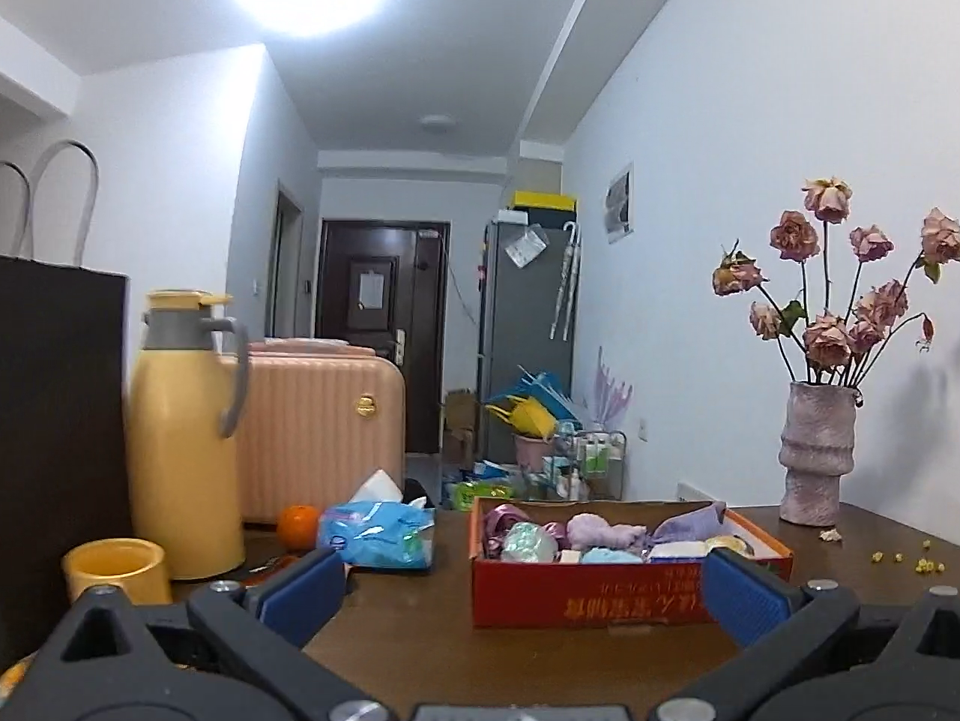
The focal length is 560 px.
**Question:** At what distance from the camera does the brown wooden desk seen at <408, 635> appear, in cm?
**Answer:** approx. 47.2 cm

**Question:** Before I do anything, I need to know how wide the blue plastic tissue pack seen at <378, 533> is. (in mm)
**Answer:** approx. 80 mm

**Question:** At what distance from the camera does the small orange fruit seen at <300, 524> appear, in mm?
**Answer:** approx. 633 mm

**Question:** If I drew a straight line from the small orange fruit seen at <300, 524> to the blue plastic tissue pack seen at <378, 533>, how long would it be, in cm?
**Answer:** approx. 11.0 cm

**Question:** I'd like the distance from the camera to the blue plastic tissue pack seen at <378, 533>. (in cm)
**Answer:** approx. 60.9 cm

